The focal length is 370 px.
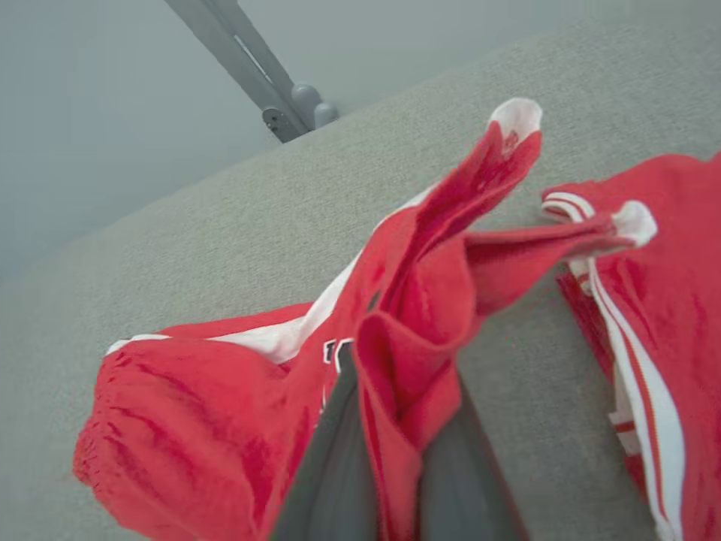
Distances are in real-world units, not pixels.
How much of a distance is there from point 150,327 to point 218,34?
16.46 inches

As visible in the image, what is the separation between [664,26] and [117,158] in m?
0.808

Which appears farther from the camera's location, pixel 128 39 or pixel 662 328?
pixel 128 39

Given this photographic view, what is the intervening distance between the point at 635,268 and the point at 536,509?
114mm

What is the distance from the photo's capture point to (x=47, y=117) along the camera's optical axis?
2.011 feet

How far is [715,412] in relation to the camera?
4.78 inches

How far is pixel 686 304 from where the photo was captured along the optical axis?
0.138 meters

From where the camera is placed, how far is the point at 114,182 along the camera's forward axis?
0.755 m

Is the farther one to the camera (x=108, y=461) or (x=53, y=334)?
(x=53, y=334)

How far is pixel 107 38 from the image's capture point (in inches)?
20.03

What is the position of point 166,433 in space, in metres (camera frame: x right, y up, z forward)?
(-0.100, -0.084, 0.197)

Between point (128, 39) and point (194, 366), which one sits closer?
point (194, 366)

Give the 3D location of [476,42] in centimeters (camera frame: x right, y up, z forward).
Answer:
(17.2, 33.8, 53.1)

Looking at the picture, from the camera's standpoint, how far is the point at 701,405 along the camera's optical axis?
12.4 cm

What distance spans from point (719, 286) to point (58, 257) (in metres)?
0.563

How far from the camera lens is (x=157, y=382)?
0.211 meters

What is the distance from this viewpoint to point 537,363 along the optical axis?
17.7 cm
